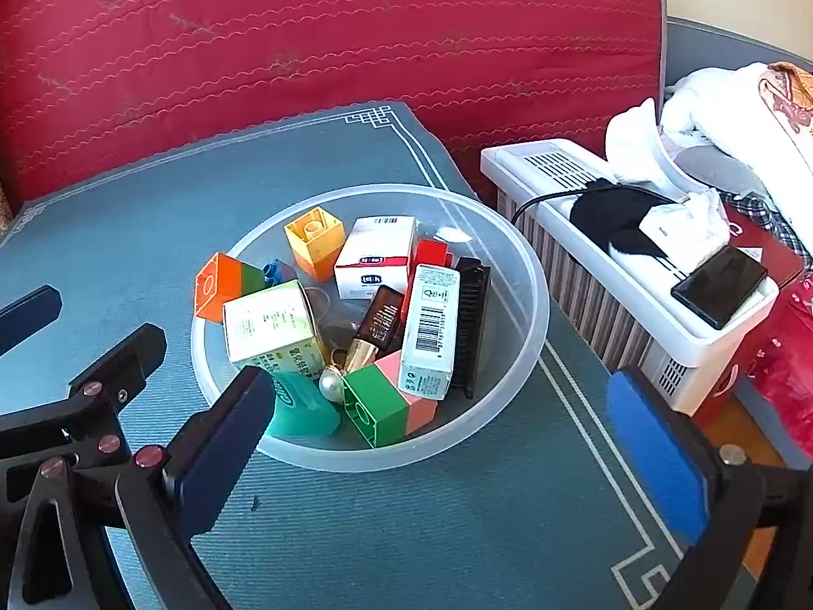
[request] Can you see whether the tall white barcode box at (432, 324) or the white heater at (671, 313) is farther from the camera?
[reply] My answer is the white heater.
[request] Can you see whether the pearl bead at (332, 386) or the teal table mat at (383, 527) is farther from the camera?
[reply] My answer is the pearl bead.
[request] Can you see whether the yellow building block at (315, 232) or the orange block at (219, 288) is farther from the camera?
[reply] My answer is the yellow building block.
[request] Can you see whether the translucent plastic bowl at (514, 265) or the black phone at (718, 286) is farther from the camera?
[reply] My answer is the black phone.
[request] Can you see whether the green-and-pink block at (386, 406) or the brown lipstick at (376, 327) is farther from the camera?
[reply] My answer is the brown lipstick.
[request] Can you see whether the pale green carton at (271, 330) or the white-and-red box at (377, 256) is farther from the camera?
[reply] My answer is the white-and-red box.
